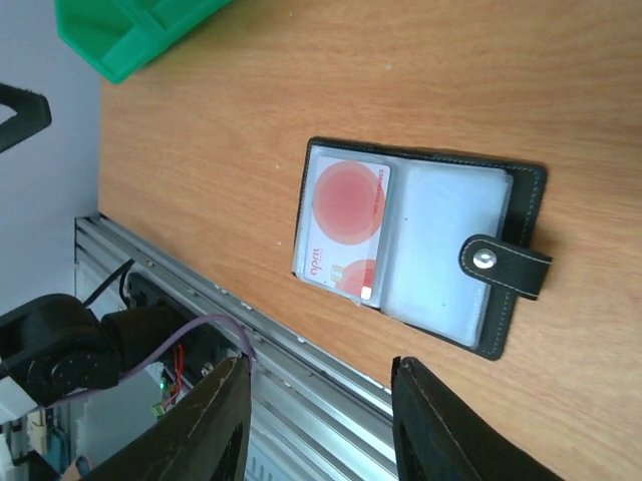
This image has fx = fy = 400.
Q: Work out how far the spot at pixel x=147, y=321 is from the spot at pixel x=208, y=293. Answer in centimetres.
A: 6.7
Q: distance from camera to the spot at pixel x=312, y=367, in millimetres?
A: 315
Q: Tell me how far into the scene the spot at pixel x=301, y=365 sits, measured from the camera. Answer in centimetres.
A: 32.4
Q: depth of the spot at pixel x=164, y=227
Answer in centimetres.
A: 44.3
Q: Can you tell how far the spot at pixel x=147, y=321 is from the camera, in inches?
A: 15.7
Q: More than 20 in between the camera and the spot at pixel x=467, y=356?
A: no
